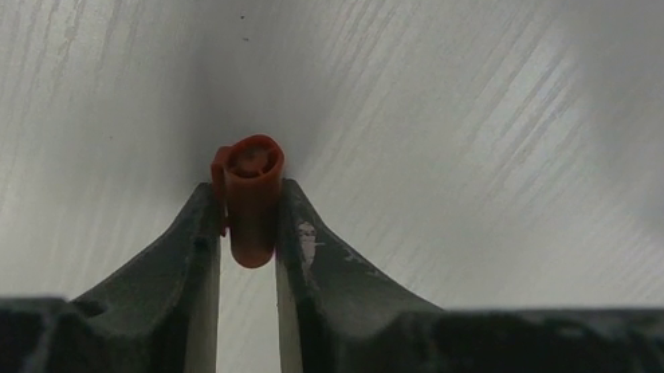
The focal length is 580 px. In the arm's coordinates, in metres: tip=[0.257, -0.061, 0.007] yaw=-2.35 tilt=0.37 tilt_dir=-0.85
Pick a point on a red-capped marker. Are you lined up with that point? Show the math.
Red-capped marker: at (248, 163)
Going straight down, the gripper lands at: (248, 193)
Gap right in the image ≈ 0.000 m
Gap up in the image ≈ 0.013 m
Image right, in the arm's axes = (cos(yaw), sin(yaw)) = (cos(-2.35), sin(-2.35)) = (-0.703, -0.711)
Image up, in the arm's axes = (-sin(yaw), cos(yaw)) = (0.711, -0.703)
Move = gap right · image right + gap up · image up = 0.000 · (-0.703, -0.711) + 0.013 · (0.711, -0.703) = (0.009, -0.009) m
Goal = tip + move = (0.257, -0.061) + (0.009, -0.009) = (0.266, -0.070) m
Distance to move = √(0.009² + (-0.009)²) = 0.013 m
Lined up (within 0.02 m)? 0.013 < 0.02, so yes
